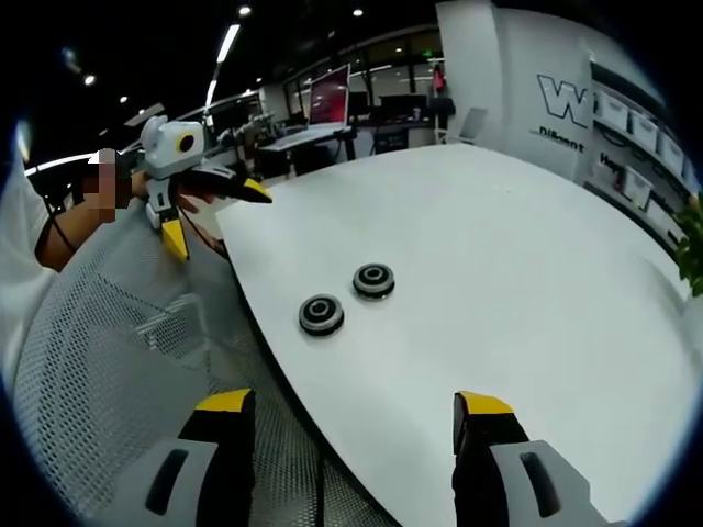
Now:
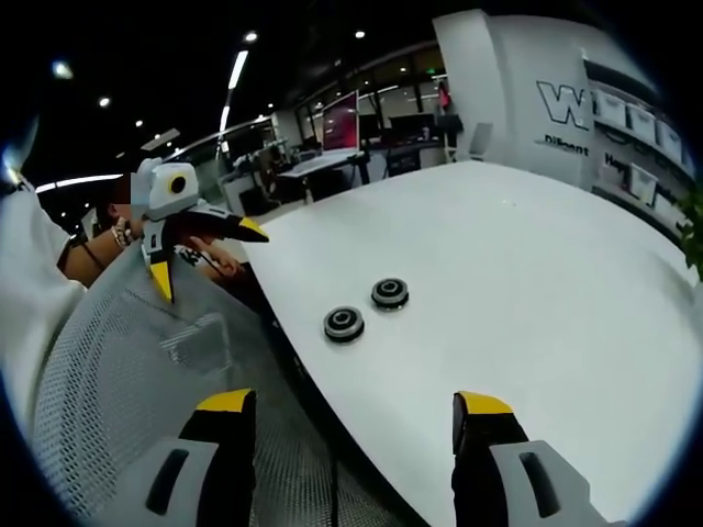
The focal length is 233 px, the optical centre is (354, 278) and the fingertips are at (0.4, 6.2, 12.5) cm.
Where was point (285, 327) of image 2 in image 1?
[257, 317]
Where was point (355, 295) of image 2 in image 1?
[335, 282]
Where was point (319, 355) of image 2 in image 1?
[294, 349]
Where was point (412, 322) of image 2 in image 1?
[397, 313]
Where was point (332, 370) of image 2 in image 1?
[309, 366]
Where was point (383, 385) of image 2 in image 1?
[365, 386]
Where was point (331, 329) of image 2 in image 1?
[307, 322]
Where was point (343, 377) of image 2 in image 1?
[322, 373]
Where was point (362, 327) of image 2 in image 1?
[341, 318]
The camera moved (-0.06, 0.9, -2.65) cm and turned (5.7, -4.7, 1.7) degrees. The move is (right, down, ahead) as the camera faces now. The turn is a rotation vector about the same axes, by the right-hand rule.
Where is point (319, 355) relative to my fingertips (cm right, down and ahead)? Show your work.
Same point in image 1: (294, 349)
Lens distortion: small
With the camera's turn undone = (294, 349) rotated by (-5.7, 4.7, -1.7) degrees = (315, 375)
Disparity in y = 375 - 355 = 20 px
Pixels from centre = 375 - 278 = 97 px
Depth = (focal length * move down - pixels from centre * move ahead) / disparity = (233 * 0.9 - 97 * (-2.65)) / 20 = (209.7 - (-257.05)) / 20 = 466.75 / 20 = 23.3 cm
Right of the camera ~ -3.7 cm
Down from the camera ~ 8.0 cm
Offset = (right, down, depth) - fingertips = (-3.7, 8.0, 23.3) - (0.4, 6.2, 12.5) = (-4.1, 1.8, 10.8) cm
If I closed now, would that point be between the fingertips? no
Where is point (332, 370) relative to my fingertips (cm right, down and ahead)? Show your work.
Same point in image 1: (309, 366)
Lens distortion: small
With the camera's turn undone = (309, 366) rotated by (-5.7, 4.7, -1.7) degrees = (330, 393)
Disparity in y = 393 - 370 = 23 px
Pixels from centre = 393 - 278 = 115 px
Depth = (focal length * move down - pixels from centre * move ahead) / disparity = (233 * 0.9 - 115 * (-2.65)) / 23 = (209.7 - (-304.75)) / 23 = 514.45 / 23 = 22.4 cm
Right of the camera ~ -2.3 cm
Down from the camera ~ 9.4 cm
Offset = (right, down, depth) - fingertips = (-2.3, 9.4, 22.4) - (0.4, 6.2, 12.5) = (-2.7, 3.2, 9.9) cm
If I closed now, would that point be between the fingertips? no
